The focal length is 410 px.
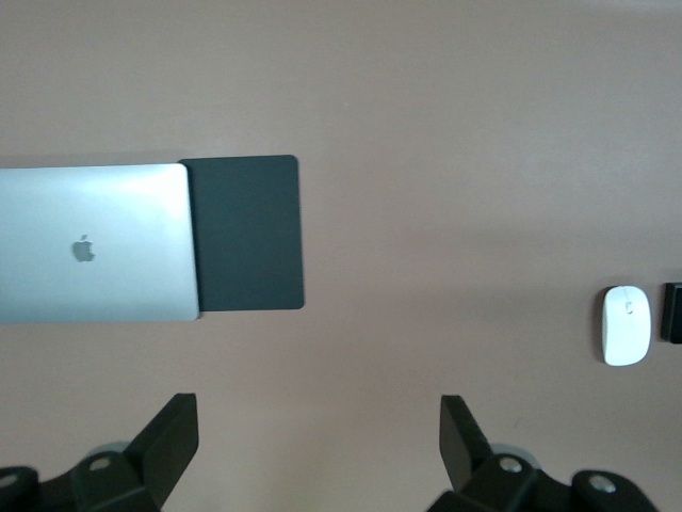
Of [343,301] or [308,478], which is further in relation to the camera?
[308,478]

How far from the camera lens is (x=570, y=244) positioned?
0.553 meters

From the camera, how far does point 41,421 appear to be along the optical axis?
0.602 metres

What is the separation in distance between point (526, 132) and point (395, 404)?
41.0 cm

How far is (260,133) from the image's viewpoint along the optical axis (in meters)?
0.534

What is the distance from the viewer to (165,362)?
1.918ft

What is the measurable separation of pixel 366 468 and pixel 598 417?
0.345m

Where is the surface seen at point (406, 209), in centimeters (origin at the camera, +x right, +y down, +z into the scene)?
(8.2, -6.7, 54.8)

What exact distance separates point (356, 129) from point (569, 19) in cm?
29.6

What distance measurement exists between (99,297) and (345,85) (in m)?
0.435

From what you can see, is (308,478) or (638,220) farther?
(308,478)

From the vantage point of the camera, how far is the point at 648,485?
0.607m

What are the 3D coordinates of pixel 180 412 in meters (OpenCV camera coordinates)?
(-0.054, 0.050, 0.135)

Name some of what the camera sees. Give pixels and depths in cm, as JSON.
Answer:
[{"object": "mouse", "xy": [624, 325], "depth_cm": 54.7}]

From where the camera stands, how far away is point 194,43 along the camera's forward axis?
518mm

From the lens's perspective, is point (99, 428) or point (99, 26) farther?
point (99, 428)

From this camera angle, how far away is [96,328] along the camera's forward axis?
1.895 ft

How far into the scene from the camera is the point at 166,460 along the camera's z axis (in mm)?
126
